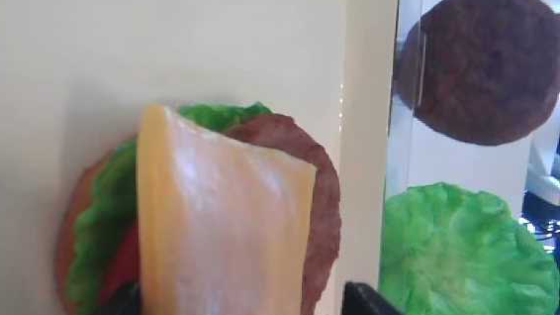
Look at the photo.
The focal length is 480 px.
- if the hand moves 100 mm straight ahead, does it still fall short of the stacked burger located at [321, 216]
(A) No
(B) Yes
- (A)
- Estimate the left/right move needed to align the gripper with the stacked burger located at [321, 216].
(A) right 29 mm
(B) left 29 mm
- (A)
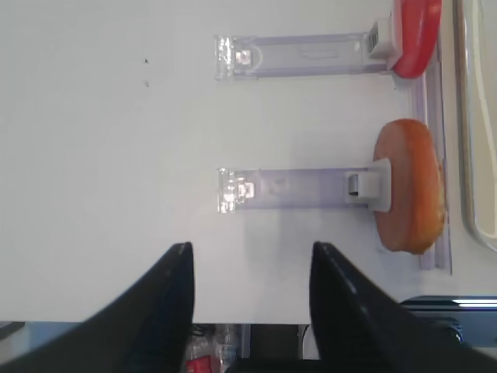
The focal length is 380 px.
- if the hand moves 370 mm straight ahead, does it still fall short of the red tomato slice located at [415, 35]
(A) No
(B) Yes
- (A)
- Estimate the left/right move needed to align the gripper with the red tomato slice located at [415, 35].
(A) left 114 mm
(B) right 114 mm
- (B)
